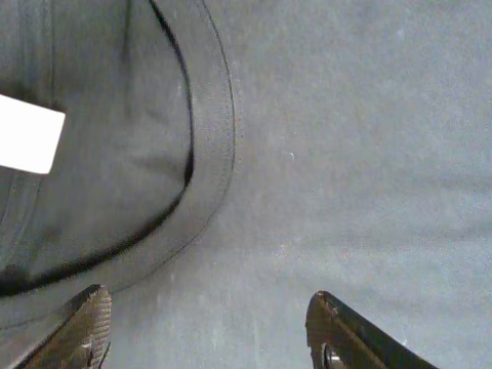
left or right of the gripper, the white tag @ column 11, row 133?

Left.

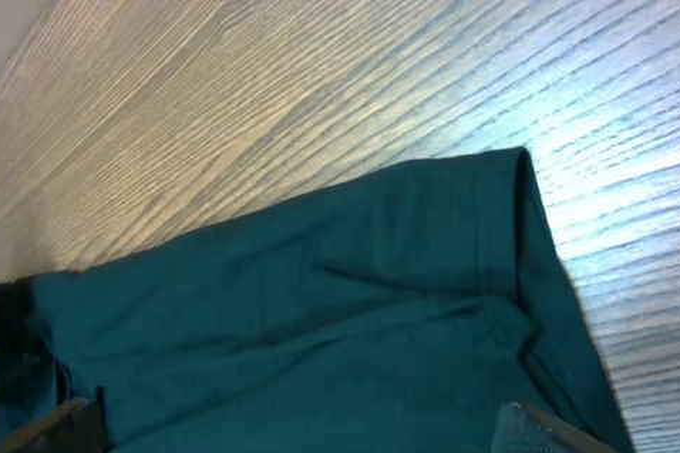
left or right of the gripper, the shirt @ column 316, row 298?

Right.

